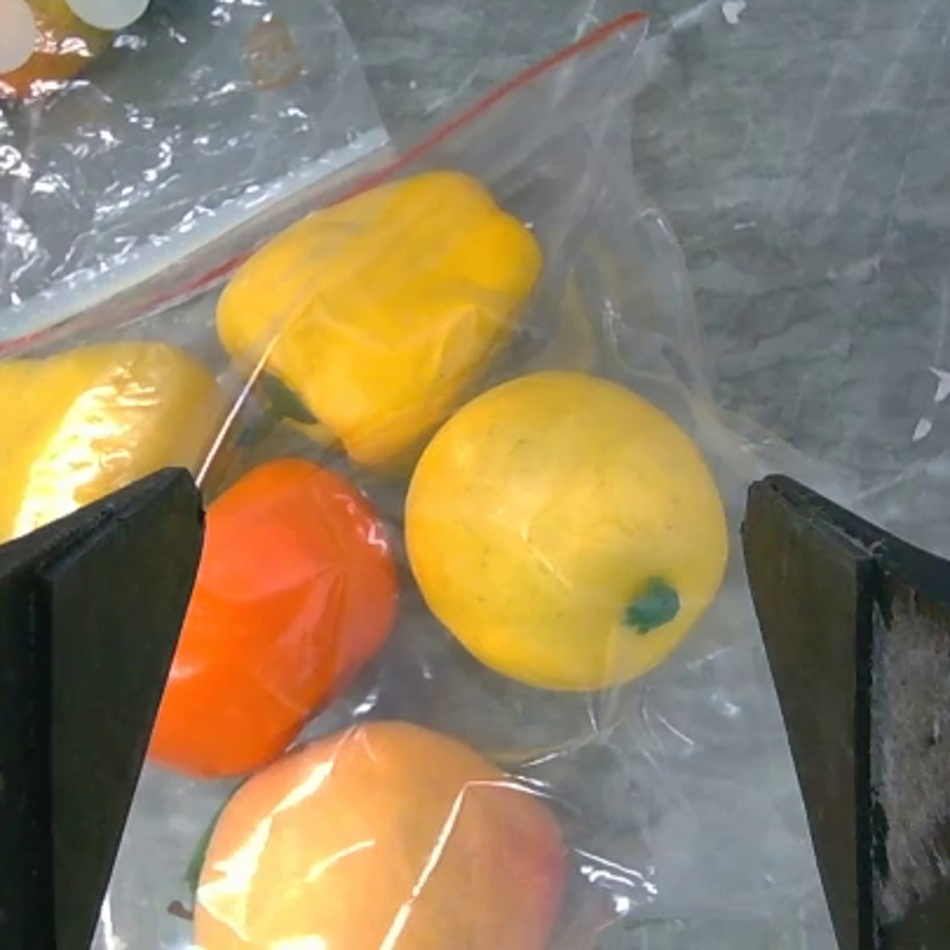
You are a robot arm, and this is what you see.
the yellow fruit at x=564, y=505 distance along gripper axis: 3 centimetres.
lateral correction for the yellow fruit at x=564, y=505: Right.
